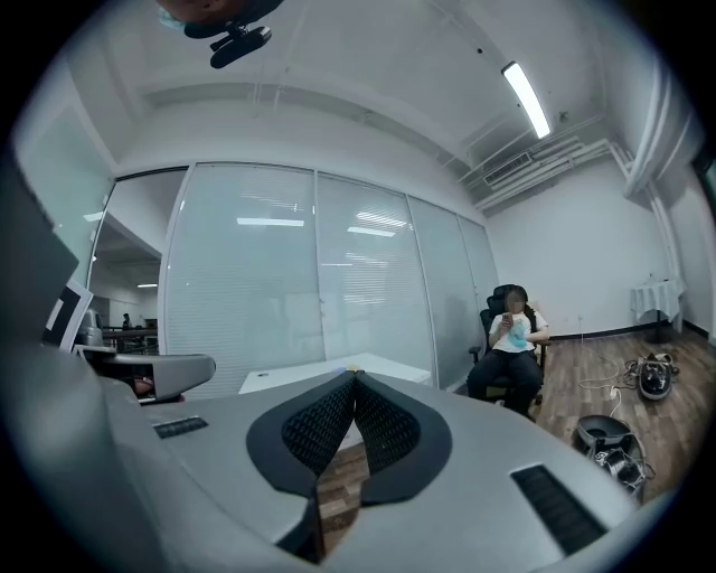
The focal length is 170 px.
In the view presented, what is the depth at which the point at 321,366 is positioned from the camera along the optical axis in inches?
35.82

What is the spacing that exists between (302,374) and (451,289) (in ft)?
5.68

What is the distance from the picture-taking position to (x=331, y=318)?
1138mm

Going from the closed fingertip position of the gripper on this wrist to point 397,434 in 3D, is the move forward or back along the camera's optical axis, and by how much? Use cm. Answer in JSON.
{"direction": "back", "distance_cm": 4.0}

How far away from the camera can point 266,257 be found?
1.02m

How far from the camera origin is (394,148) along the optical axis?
6.211 ft

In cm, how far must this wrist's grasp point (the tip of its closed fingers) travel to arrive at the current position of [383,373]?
70.6

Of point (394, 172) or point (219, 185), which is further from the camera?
point (394, 172)

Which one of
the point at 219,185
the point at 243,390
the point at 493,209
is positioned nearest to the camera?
the point at 243,390

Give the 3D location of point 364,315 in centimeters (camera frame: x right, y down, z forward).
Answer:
(4.7, 21.9, 125.0)

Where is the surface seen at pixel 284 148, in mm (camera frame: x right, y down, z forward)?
(-657, -1236, 1199)

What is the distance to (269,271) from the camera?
3.320ft

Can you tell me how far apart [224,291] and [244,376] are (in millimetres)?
526

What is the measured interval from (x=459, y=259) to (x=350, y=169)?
168.3 cm

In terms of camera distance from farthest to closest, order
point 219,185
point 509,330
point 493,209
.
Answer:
point 493,209, point 509,330, point 219,185

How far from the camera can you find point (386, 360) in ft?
2.96

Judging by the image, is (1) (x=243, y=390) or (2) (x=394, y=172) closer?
(1) (x=243, y=390)

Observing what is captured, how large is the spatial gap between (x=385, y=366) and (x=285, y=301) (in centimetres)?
71.2

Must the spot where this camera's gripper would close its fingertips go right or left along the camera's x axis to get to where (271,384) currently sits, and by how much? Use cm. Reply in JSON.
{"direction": "left", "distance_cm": 38.3}

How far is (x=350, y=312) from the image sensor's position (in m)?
1.21

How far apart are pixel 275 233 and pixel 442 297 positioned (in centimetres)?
166.2

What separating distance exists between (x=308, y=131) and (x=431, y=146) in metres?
1.95

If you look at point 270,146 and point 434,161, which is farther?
point 434,161

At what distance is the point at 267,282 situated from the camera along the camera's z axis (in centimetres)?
99.7

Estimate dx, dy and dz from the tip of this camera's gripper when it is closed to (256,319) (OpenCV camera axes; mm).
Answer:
(-609, 153, 824)

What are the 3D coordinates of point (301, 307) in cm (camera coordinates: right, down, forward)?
(-36.9, 14.0, 106.7)

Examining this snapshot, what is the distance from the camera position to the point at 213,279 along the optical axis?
84.4 cm
